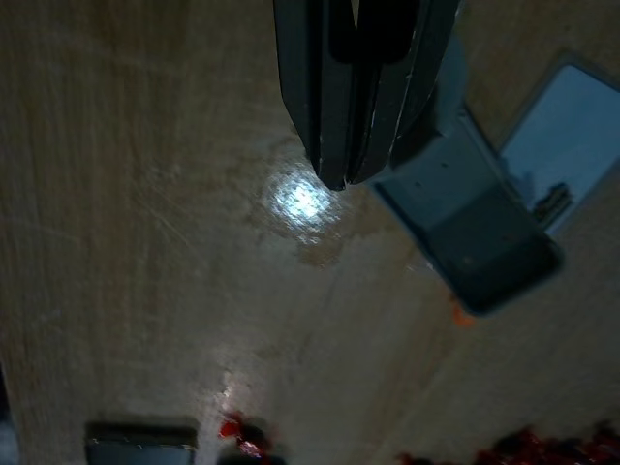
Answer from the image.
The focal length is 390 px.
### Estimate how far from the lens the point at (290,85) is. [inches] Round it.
~3 inches.

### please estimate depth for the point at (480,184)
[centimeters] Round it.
~16 centimeters.

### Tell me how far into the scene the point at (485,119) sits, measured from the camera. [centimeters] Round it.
~15 centimeters.

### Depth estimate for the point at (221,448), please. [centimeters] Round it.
~27 centimeters.

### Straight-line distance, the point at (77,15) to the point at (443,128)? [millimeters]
~128 millimeters.

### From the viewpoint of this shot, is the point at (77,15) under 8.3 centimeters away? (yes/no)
No.

